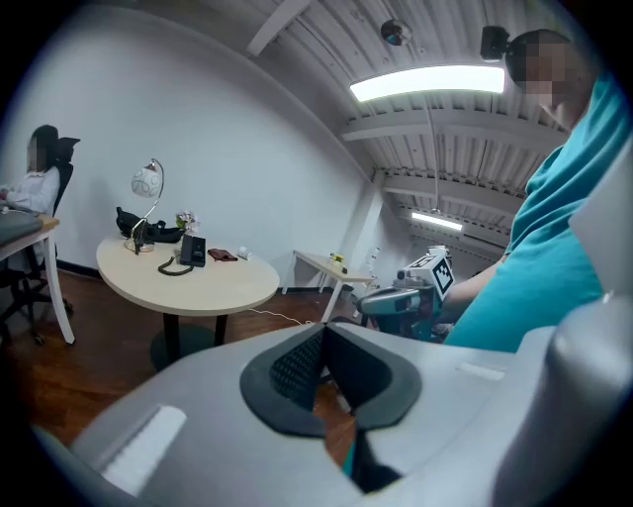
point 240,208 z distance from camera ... 149.6 centimeters
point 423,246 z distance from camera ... 431.2 centimeters
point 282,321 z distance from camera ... 161.1 centimeters
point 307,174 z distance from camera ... 191.1 centimeters
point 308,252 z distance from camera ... 239.7 centimeters
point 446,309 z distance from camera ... 22.0 centimeters
